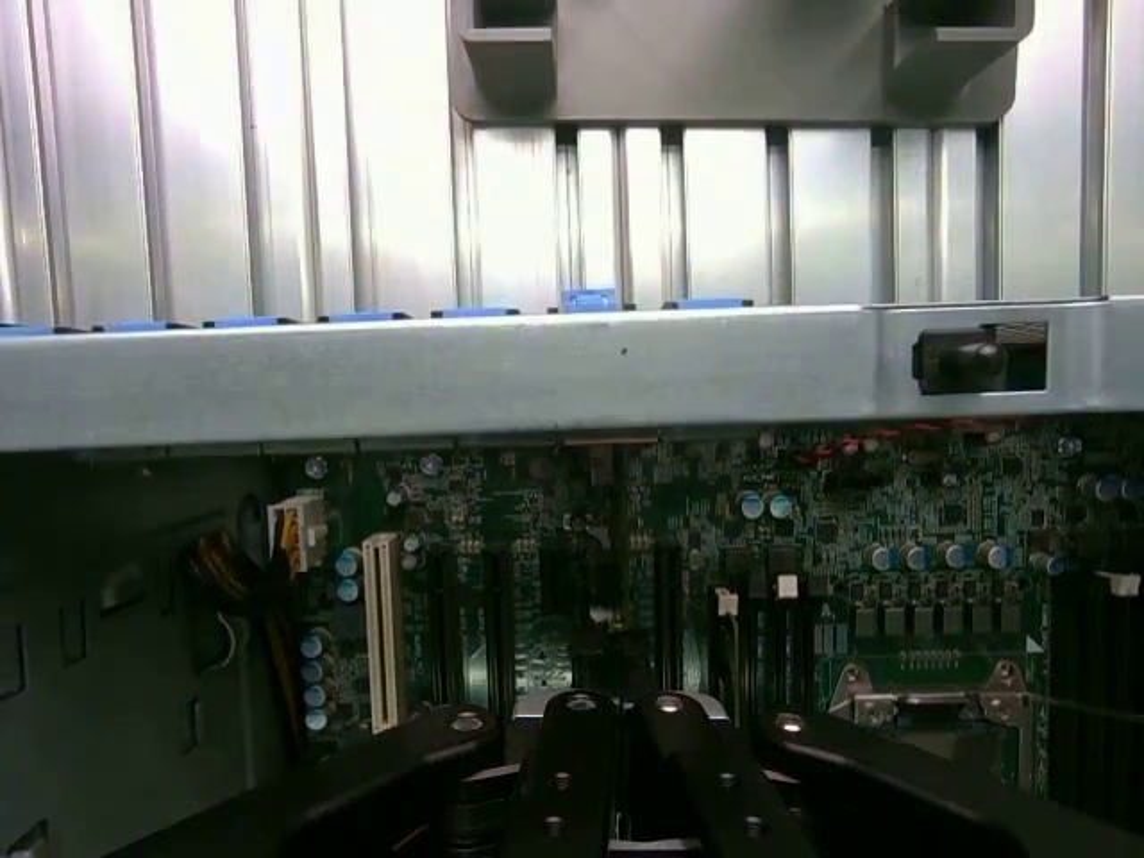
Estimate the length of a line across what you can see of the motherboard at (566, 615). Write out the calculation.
Real size ≈ 27.3 cm
Endpoints: (301, 622), (1050, 605)
Apparent size = √((1050 - 301)² + (622 - 605)²) = 749 px
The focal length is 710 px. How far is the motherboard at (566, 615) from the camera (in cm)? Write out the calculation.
Distance from the camera = focal length · real size / apparent size = 710 · 27.3 / 749 = 25.9 cm
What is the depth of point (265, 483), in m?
0.249
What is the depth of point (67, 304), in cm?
26.2
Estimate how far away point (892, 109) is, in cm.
25.9
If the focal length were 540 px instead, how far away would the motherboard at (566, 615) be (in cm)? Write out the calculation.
Distance from the camera = focal length · real size / apparent size = 540 · 27.3 / 749 = 19.7 cm
